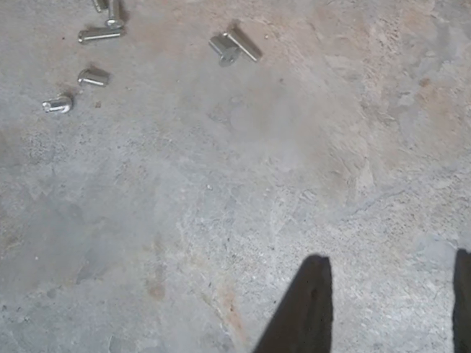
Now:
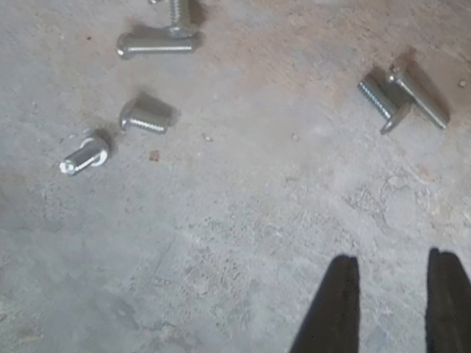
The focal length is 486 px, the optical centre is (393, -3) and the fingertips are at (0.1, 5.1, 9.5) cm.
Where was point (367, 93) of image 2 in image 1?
[215, 48]
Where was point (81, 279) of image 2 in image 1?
[50, 195]
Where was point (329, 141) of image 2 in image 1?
[197, 81]
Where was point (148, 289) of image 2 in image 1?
[92, 195]
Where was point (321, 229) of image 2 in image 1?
[195, 136]
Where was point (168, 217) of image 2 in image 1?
[105, 143]
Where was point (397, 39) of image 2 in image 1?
[231, 16]
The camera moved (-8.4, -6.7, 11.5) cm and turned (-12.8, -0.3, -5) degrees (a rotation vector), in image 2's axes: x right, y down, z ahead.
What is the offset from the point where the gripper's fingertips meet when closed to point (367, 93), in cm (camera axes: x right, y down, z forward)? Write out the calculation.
Match in image 1: (215, 48)
Lens distortion: small
With the camera's turn undone = (215, 48) rotated by (12.8, 0.3, 5) degrees = (218, -77)
Parallax in y = -77 - 93 = -170 px
Pixels from centre = -77 - (-3) = -74 px
Depth = (focal length * move down - pixels from centre * move ahead) / parallax = (486 * (-6.7) - (-74) * 11.5) / (-170) = (-3256.2 - (-851)) / (-170) = -2405.2 / (-170) = 14.1 cm
Right of the camera: about -0.7 cm
Down from the camera: about 2.6 cm
Offset = (right, down, depth) - fingertips = (-0.7, 2.6, 14.1) - (0.1, 5.1, 9.5) = (-0.8, -2.5, 4.6) cm
Between the fingers? no
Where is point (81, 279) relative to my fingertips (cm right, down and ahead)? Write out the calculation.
Match in image 1: (50, 195)
Lens distortion: small
With the camera's turn undone = (50, 195) rotated by (12.8, 0.3, 5) degrees = (62, 49)
Parallax in y = 49 - 279 = -230 px
Pixels from centre = 49 - (-3) = 52 px
Depth = (focal length * move down - pixels from centre * move ahead) / parallax = (486 * (-6.7) - 52 * 11.5) / (-230) = (-3256.2 - 598) / (-230) = -3854.2 / (-230) = 16.8 cm
Right of the camera: about -10.8 cm
Down from the camera: about 9.1 cm
Offset = (right, down, depth) - fingertips = (-10.8, 9.1, 16.8) - (0.1, 5.1, 9.5) = (-10.9, 4.0, 7.3) cm
Between the fingers? no
